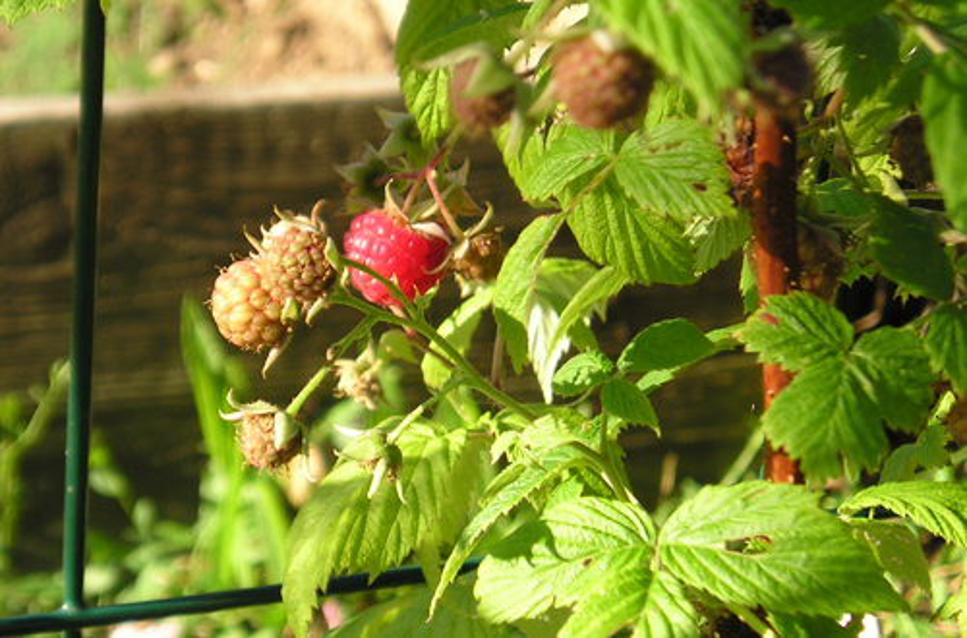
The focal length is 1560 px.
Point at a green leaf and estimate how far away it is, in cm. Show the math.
Location: (772, 551)
Opposite edges: (666, 522), (904, 602)
Size in the image = sqrt((904 - 666)^2 + (602 - 522)^2) = 251 px
Actual size ≈ 4.2 cm
Distance = focal length * actual size / size in the image = 1560 * 4.2 / 251 = 26.1 cm
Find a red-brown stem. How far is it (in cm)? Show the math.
Location: (776, 246)
Opposite edges: (772, 111), (780, 482)
Size in the image = sqrt((780 - 772)^2 + (482 - 111)^2) = 371 px
Actual size ≈ 6.5 cm
Distance = focal length * actual size / size in the image = 1560 * 6.5 / 371 = 27.3 cm
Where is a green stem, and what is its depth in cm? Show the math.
Location: (438, 343)
Opposite edges: (337, 290), (536, 418)
Size in the image = sqrt((536 - 337)^2 + (418 - 290)^2) = 237 px
Actual size ≈ 4.9 cm
Distance = focal length * actual size / size in the image = 1560 * 4.9 / 237 = 32.3 cm
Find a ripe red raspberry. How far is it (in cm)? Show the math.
Location: (395, 254)
Opposite edges: (345, 244), (441, 263)
Size in the image = sqrt((441 - 345)^2 + (263 - 244)^2) = 98 px
Actual size ≈ 2.2 cm
Distance = focal length * actual size / size in the image = 1560 * 2.2 / 98 = 35.0 cm
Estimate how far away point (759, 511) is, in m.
0.269
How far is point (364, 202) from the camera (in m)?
0.354
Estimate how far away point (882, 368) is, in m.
0.257
